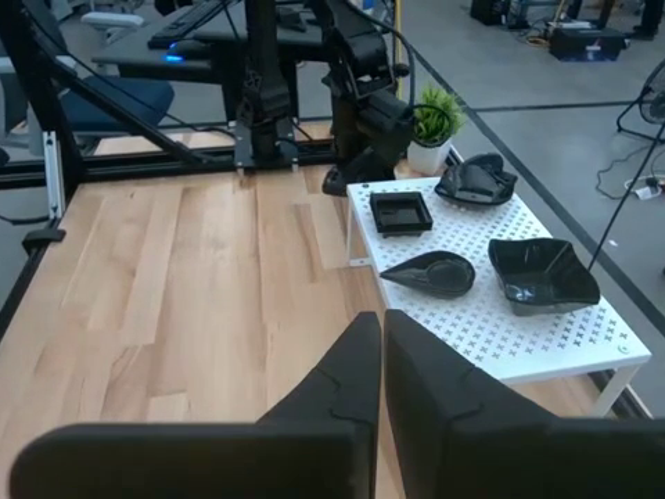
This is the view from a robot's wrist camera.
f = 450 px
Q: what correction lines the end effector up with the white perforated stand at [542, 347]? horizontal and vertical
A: Right by 0.172 m, then down by 0.168 m.
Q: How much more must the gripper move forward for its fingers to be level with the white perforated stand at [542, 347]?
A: 0.254 m.
